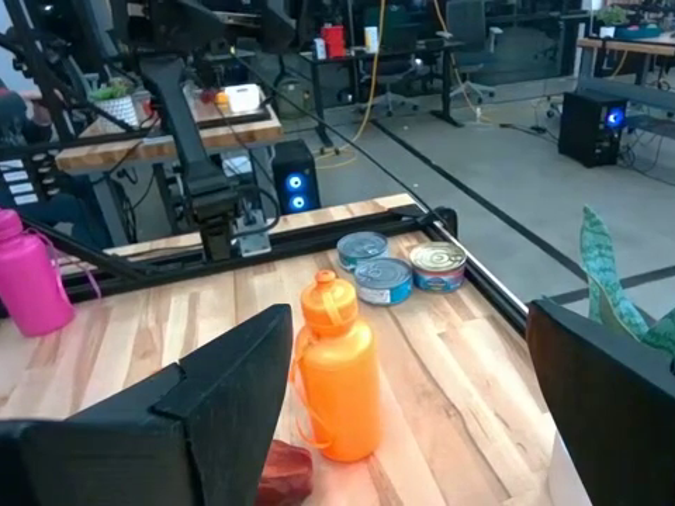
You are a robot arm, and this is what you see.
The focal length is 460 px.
**Question:** Along the viewing direction, how far away is the surface at (x=342, y=173)? Tell me briefly.
**Answer:** Close to 3.78 meters.

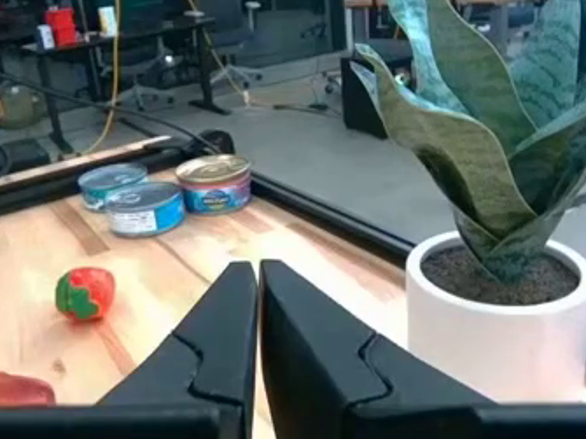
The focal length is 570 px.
**Question:** Along the viewing direction, how far away is the surface at (x=70, y=357)? Tell me briefly.
**Answer:** Close to 0.41 meters.

